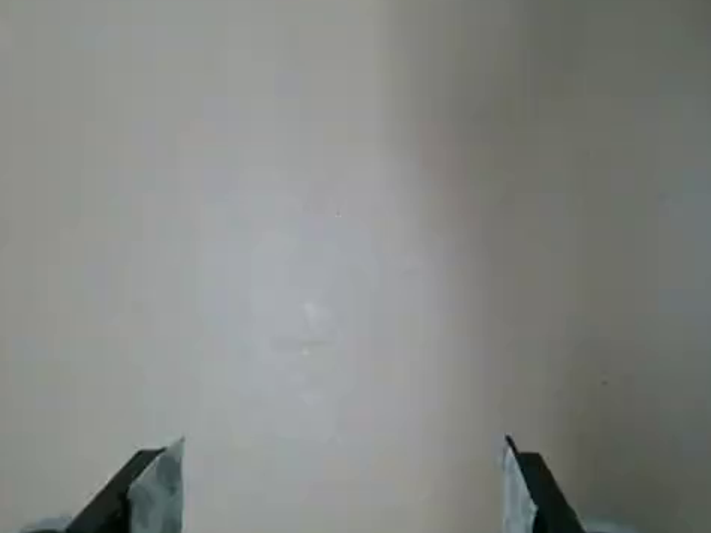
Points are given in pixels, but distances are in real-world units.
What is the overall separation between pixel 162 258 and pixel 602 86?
0.355 m

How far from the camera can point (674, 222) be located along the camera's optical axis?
0.422m

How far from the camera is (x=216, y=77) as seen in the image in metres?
0.429

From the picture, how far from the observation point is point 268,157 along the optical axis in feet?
1.443

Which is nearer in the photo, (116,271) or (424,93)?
(424,93)

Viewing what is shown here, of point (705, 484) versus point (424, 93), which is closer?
point (424, 93)

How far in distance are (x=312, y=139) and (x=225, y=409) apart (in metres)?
0.236

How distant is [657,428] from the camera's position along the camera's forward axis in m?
0.461

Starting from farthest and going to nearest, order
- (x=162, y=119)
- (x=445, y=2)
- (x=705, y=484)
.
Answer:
(x=705, y=484) → (x=162, y=119) → (x=445, y=2)

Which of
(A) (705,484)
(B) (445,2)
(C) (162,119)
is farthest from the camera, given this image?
(A) (705,484)

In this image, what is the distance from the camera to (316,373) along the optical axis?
47.7 centimetres

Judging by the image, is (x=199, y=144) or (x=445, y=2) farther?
(x=199, y=144)

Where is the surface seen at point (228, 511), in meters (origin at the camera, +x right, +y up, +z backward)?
(-0.113, -0.218, -0.517)

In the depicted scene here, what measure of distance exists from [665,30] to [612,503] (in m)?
0.375

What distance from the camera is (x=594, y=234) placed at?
0.430 m

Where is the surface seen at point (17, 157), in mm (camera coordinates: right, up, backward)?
(-262, 84, -457)

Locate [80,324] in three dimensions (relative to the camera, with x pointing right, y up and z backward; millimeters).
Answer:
(-228, -48, -486)

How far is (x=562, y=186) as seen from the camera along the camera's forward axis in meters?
0.424

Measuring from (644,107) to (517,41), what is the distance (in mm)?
102

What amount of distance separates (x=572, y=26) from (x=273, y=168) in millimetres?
236

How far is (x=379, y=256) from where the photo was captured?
450mm

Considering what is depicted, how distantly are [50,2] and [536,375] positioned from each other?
462 millimetres

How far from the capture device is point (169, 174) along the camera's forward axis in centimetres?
44.9
